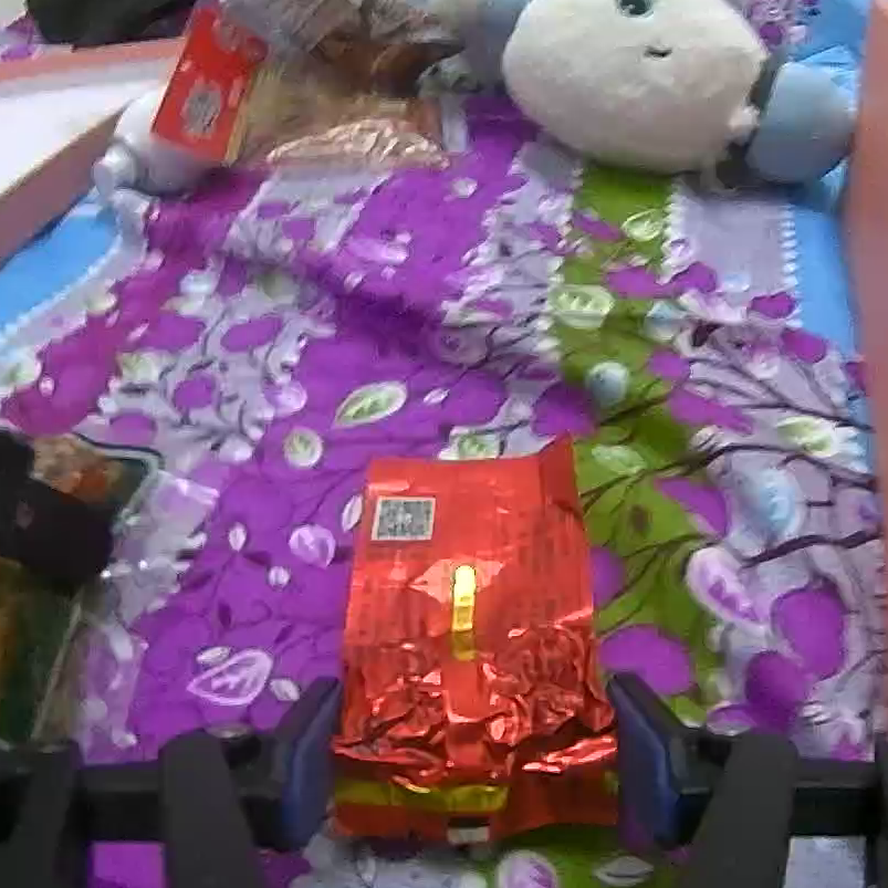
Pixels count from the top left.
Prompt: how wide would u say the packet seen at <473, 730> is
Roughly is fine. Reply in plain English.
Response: roughly 5 cm

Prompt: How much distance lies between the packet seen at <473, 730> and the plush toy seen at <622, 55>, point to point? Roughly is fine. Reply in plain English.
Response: The distance is about 32 cm.

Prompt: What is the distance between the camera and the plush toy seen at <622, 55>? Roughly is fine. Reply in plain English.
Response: 34 cm.

